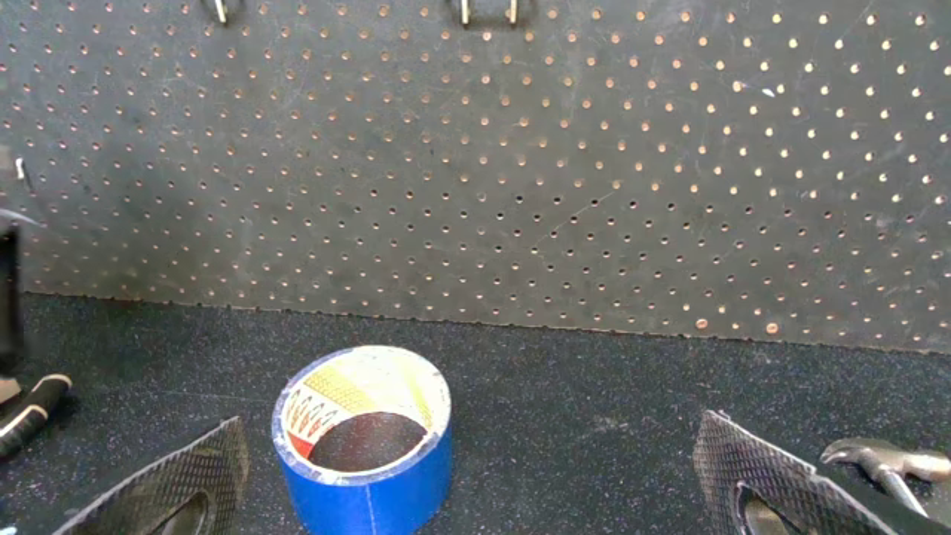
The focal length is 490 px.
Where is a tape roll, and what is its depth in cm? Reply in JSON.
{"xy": [361, 430], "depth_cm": 29.3}
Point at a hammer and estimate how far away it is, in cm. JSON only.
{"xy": [883, 459], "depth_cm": 25.8}
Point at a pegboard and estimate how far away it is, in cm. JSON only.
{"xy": [626, 165], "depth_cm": 31.9}
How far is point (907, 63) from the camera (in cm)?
27.6
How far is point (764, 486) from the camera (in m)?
0.077
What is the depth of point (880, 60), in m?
0.276
